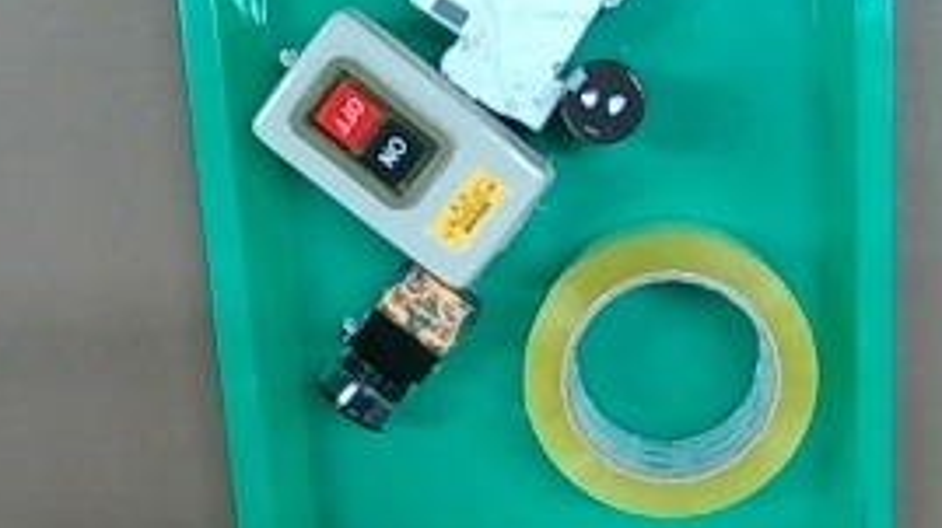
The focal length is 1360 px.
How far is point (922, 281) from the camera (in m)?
0.558
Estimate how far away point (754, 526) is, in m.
0.579
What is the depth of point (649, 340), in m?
0.561
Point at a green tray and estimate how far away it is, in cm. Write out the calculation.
Location: (232, 236)
Edge pixels: (207, 263), (897, 232)
Size in the image = sqrt((897 - 207)**2 + (263 - 232)**2) = 691 px
Actual size ~ 26.5 cm
Distance = focal length * actual size / size in the image = 1360 * 26.5 / 691 = 52.2 cm
